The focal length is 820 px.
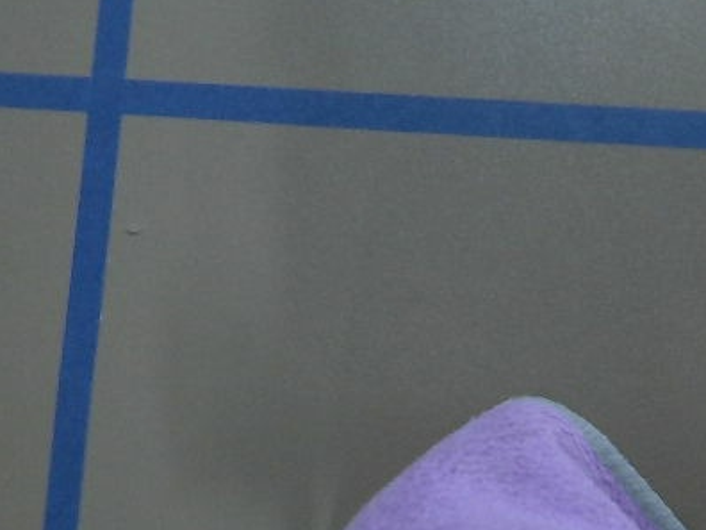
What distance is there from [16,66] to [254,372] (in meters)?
0.112

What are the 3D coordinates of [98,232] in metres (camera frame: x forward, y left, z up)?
(0.238, 0.071, 0.009)

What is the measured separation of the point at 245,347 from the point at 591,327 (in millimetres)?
94

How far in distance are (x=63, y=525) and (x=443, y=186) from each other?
5.54 inches

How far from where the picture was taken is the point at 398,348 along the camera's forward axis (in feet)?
0.727

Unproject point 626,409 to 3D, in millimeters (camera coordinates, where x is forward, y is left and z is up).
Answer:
(210, -72, -38)

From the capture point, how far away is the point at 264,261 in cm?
23.0

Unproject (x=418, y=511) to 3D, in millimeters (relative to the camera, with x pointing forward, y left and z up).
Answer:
(174, -14, -53)

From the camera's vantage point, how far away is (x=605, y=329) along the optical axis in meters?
0.213

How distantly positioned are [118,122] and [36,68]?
29 mm

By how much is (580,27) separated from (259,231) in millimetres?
103

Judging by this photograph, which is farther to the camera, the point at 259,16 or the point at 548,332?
the point at 259,16

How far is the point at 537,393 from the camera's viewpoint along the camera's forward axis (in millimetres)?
214

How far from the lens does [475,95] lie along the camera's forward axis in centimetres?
22.6

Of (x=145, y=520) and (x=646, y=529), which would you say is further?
(x=145, y=520)

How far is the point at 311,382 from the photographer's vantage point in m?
0.224

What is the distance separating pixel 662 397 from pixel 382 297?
7.9 centimetres

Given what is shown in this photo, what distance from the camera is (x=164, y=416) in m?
0.230

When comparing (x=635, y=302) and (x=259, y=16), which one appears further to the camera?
(x=259, y=16)

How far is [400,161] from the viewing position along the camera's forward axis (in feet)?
0.745

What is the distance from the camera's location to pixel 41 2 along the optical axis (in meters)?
0.248
